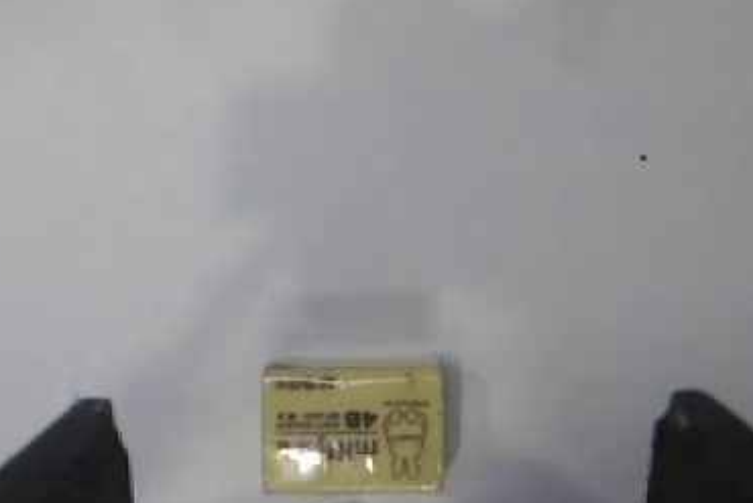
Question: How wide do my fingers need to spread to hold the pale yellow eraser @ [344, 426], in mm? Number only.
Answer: 21

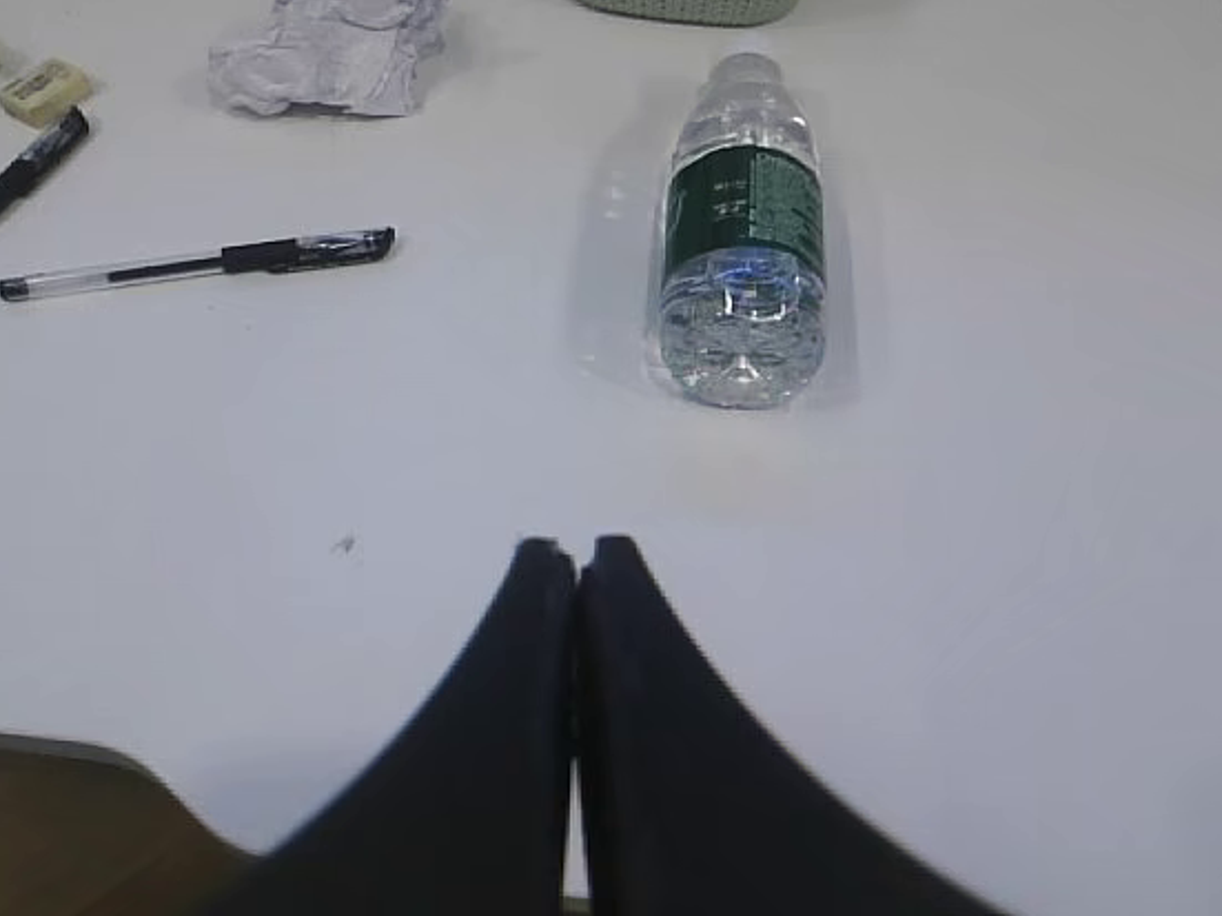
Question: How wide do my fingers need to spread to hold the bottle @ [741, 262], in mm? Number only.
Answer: 57

